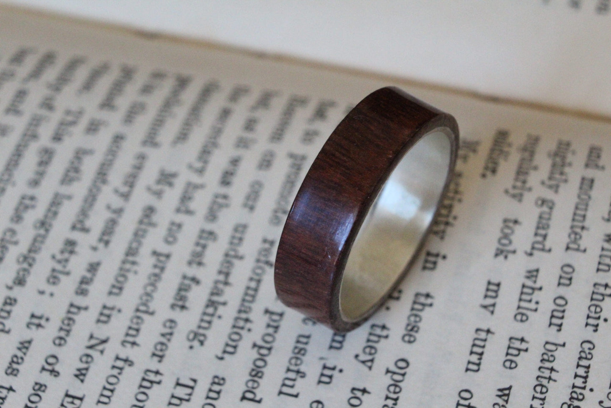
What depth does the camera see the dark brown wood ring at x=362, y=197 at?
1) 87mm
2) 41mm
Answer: 1) 87mm
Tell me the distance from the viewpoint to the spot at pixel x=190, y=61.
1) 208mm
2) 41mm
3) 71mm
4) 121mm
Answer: 4) 121mm
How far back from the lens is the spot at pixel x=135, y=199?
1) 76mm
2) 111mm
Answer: 2) 111mm
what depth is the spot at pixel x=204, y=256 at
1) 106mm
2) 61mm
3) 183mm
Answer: 1) 106mm
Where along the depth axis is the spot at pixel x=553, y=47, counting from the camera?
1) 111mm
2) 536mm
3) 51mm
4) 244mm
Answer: 1) 111mm
